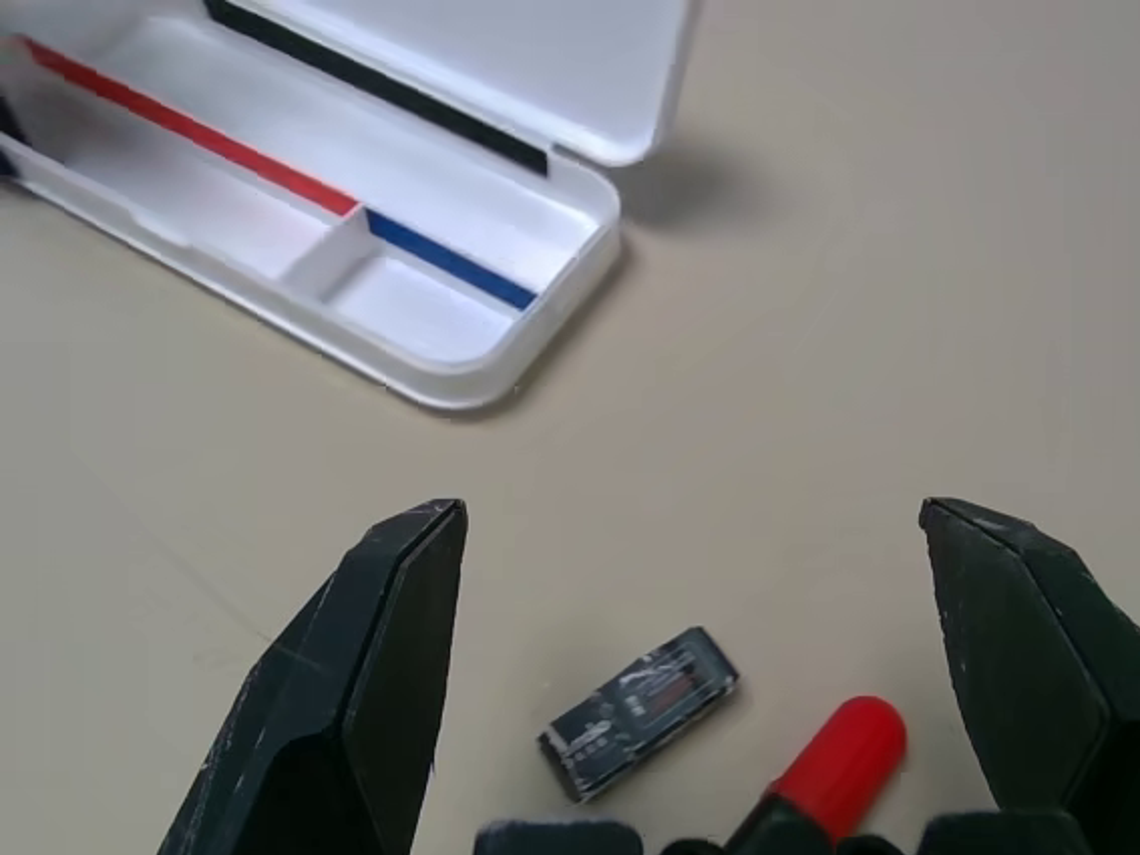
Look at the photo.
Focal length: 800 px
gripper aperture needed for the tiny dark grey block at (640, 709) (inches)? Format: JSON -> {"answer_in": 0.7}
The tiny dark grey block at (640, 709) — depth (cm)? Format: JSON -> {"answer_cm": 16.3}
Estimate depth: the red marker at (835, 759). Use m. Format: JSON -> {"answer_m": 0.166}
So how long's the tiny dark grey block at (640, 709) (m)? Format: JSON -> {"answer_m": 0.043}
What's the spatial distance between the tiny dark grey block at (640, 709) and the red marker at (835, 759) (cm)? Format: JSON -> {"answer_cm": 4.3}
